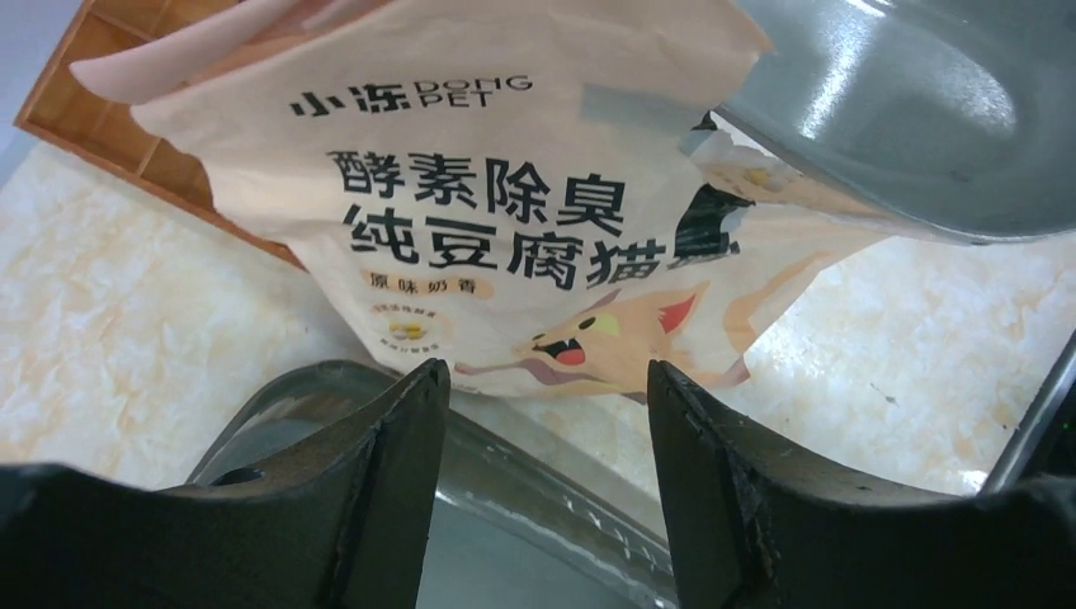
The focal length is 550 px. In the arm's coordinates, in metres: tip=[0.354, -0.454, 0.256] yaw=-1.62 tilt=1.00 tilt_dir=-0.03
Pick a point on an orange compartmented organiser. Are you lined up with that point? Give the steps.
Orange compartmented organiser: at (84, 123)
Spot straight below the gripper: (555, 375)
Gap right in the picture ≈ -0.333 m
Gap up in the picture ≈ 0.174 m
Picture right, in the arm's axes = (cos(yaw), sin(yaw)) = (cos(-1.62), sin(-1.62)) = (-0.049, -0.999)
Picture up, in the arm's axes = (-sin(yaw), cos(yaw)) = (0.999, -0.049)
Move = gap right × picture right + gap up × picture up = -0.333 × (-0.049, -0.999) + 0.174 × (0.999, -0.049) = (0.190, 0.324) m
New position = tip + move = (0.354, -0.454) + (0.190, 0.324) = (0.544, -0.130) m
Distance to move = √(0.190² + 0.324²) = 0.376 m
Lined up (within 0.02 m)? 0.376 ≥ 0.02, so no
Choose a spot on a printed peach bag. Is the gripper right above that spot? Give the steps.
Printed peach bag: at (446, 146)
Spot straight below the gripper: (555, 375)
Gap right in the picture ≈ -0.035 m
Gap up in the picture ≈ 0.076 m
Picture right, in the arm's axes = (cos(yaw), sin(yaw)) = (cos(-1.62), sin(-1.62)) = (-0.049, -0.999)
Picture up, in the arm's axes = (-sin(yaw), cos(yaw)) = (0.999, -0.049)
Move = gap right × picture right + gap up × picture up = -0.035 × (-0.049, -0.999) + 0.076 × (0.999, -0.049) = (0.078, 0.031) m
New position = tip + move = (0.354, -0.454) + (0.078, 0.031) = (0.432, -0.423) m
Distance to move = √(0.078² + 0.031²) = 0.084 m
Lined up (within 0.02 m)? 0.084 ≥ 0.02, so no
